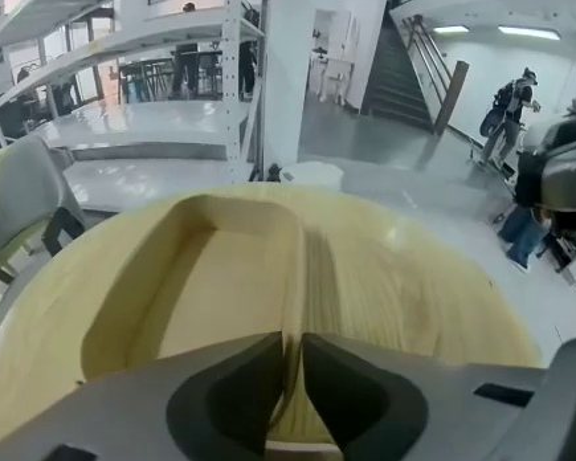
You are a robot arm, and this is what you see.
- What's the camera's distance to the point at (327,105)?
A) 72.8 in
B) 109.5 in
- B)
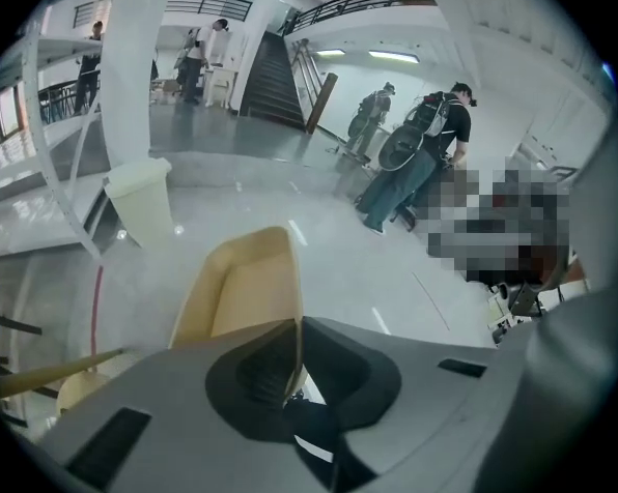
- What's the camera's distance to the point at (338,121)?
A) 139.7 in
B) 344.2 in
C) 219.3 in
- A)
